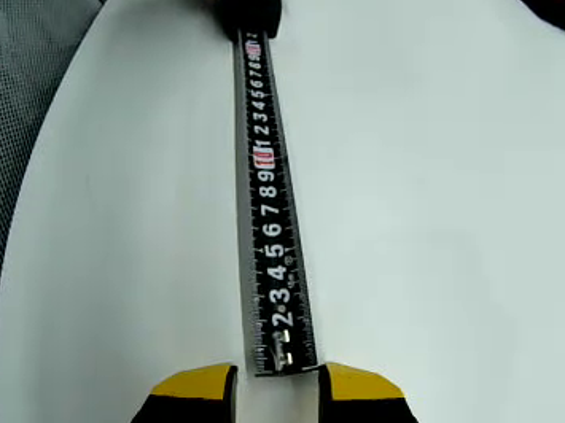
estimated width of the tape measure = 27 millimetres.
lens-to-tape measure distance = 141 millimetres.
